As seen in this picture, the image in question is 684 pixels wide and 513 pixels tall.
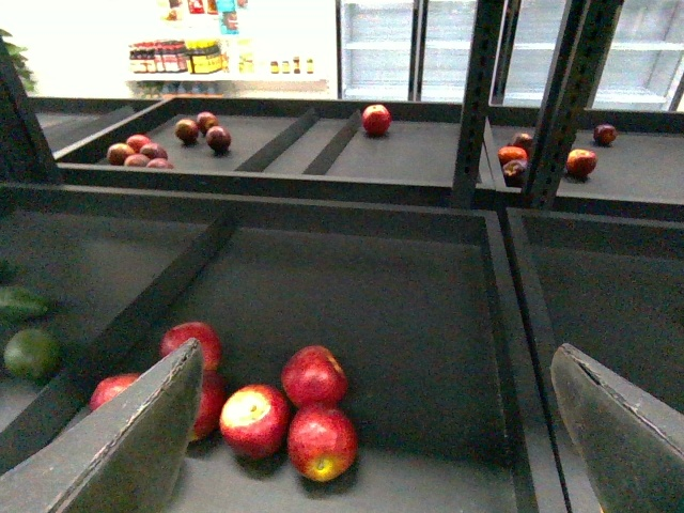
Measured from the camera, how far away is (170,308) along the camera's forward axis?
74.8 centimetres

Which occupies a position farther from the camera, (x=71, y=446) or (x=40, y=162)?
(x=40, y=162)

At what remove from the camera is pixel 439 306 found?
0.733 meters

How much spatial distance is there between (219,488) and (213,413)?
0.085 meters

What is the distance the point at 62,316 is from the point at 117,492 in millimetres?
784

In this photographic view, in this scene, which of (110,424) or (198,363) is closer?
(110,424)

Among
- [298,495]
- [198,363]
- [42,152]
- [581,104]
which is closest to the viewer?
[198,363]

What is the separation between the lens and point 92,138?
130.4cm

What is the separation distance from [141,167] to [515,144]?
1.110 meters

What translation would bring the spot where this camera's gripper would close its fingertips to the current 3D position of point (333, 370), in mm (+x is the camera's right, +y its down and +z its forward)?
(-18, 116, 442)

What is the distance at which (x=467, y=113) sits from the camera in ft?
2.684

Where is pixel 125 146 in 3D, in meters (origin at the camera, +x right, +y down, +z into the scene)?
(-0.638, -0.338, 1.245)

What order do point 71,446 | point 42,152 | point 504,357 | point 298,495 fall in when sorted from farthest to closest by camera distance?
point 42,152 > point 504,357 > point 298,495 > point 71,446

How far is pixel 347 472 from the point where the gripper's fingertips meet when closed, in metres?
0.439

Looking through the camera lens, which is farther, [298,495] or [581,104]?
[581,104]

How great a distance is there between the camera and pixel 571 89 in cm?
75.2

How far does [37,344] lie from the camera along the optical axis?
1.931 ft

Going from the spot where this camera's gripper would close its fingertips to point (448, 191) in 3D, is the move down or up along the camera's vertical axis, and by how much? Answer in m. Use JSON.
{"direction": "up", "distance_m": 0.178}

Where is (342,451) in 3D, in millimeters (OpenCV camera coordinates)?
(0, 207, 461)

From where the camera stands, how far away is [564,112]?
0.781m

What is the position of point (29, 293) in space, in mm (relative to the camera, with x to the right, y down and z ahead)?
(-529, 54, 713)

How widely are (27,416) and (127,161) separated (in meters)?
0.837

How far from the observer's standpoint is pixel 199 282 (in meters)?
0.808

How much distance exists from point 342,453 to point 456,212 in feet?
1.919

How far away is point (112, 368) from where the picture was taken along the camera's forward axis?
63.0cm

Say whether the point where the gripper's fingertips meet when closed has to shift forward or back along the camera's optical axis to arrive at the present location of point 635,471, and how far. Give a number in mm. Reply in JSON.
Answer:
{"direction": "back", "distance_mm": 24}

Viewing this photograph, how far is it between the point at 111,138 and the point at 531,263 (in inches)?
52.18
